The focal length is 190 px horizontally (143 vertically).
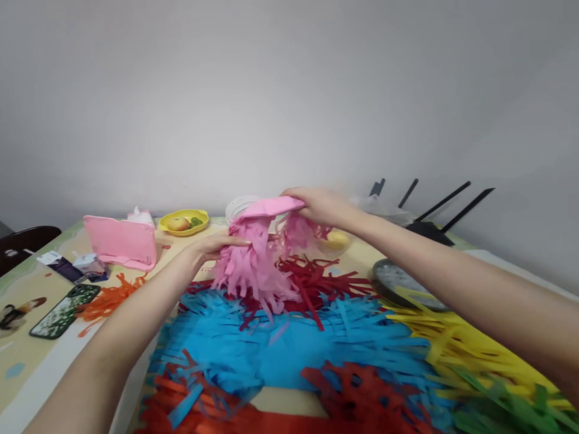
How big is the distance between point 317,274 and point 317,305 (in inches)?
3.41

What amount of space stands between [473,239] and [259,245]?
0.860 m

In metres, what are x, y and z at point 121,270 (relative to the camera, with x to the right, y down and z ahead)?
(-0.487, 0.216, 0.445)

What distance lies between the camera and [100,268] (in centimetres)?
38.0

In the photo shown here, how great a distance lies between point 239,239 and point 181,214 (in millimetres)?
540

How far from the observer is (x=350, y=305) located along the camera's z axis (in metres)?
0.460

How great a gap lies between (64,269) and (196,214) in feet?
1.557

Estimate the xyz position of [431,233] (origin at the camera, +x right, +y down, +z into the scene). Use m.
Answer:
(0.463, 0.081, 0.885)

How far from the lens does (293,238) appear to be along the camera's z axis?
41.2 cm

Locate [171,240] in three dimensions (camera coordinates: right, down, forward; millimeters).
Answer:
(-407, 113, 588)

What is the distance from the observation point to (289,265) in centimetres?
55.9

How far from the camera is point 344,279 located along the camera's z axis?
574 millimetres

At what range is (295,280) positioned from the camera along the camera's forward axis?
1.665ft

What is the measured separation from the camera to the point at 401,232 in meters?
0.297

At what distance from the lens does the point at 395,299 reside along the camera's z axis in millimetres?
530

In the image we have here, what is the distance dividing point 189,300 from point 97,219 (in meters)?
0.404

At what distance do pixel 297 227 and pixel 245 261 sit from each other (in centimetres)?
13.8

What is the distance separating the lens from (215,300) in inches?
15.74
